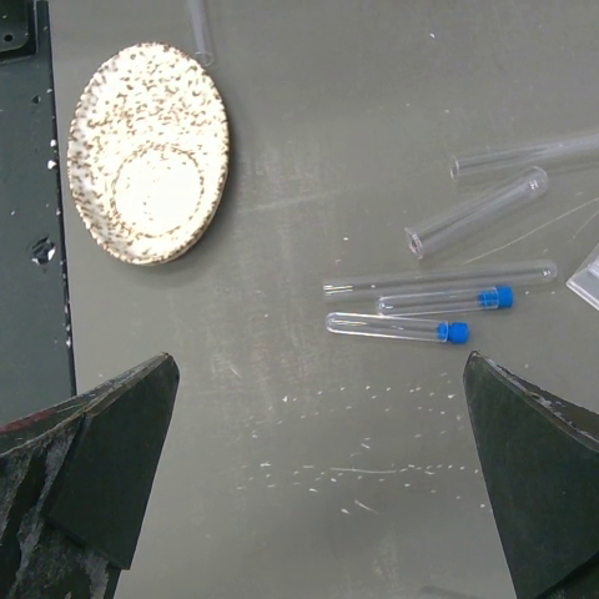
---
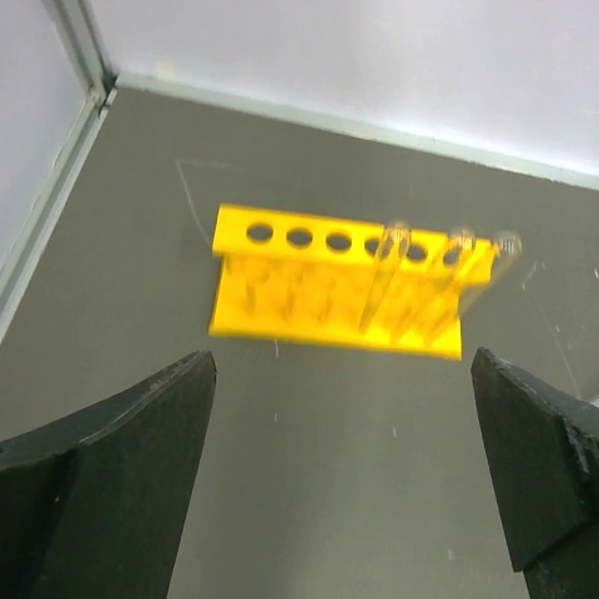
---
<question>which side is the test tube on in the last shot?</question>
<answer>right</answer>
